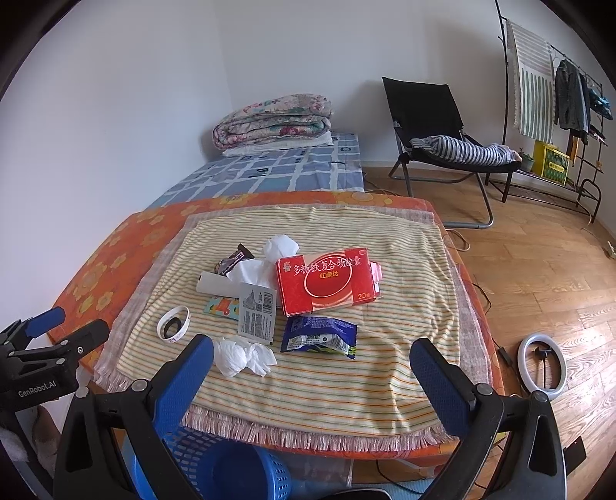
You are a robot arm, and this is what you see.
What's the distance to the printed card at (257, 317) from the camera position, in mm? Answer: That's 314 mm.
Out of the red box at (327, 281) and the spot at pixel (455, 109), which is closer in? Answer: The nearer one is the red box at (327, 281).
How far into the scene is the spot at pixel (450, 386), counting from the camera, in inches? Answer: The camera is 2.7 in from the spot at pixel (450, 386).
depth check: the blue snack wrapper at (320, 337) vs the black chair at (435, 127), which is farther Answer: It would be the black chair.
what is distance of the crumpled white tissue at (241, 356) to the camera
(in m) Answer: 0.268 m.
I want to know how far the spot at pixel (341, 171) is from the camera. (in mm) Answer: 869 mm.
